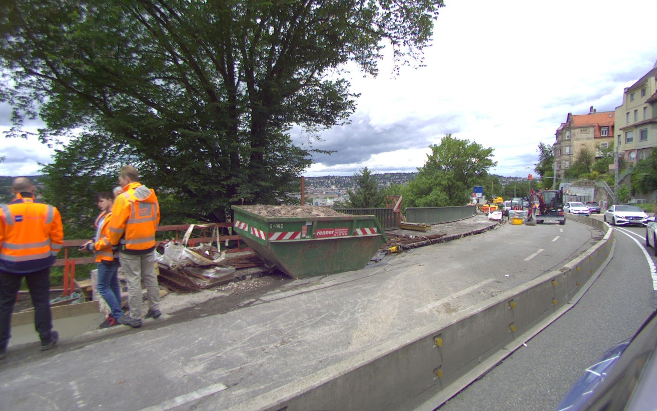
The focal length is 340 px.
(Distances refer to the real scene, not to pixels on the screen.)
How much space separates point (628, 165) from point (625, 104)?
495 inches

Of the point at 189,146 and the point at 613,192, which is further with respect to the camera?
the point at 613,192

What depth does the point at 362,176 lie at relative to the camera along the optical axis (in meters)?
42.9

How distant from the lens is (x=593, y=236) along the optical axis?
1466 cm

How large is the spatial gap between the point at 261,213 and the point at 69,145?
10.2 meters

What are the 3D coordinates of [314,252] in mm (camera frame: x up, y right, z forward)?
(-1019, -201, 7083)

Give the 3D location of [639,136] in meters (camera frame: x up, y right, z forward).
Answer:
(9.83, 49.40, 53.27)

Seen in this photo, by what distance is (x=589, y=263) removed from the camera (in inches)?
252

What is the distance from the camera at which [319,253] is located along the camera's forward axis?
7181mm

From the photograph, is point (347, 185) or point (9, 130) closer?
point (9, 130)

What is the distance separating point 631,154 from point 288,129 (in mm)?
65452

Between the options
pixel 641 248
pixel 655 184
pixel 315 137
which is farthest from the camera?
pixel 655 184

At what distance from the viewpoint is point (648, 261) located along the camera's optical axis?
864 cm

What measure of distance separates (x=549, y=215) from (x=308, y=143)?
18872mm

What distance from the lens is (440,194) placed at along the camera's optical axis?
3555 centimetres

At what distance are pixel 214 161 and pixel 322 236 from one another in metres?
5.38

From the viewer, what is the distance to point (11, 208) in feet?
11.1

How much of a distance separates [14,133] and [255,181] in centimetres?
656

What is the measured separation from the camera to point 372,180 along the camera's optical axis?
4146 centimetres

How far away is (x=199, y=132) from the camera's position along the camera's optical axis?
9.66 meters

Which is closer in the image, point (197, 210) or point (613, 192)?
point (197, 210)

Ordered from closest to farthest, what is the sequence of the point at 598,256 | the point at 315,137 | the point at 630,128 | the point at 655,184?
the point at 598,256 → the point at 315,137 → the point at 655,184 → the point at 630,128

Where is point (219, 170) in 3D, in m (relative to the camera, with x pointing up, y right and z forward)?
(0.91, -3.24, 10.51)
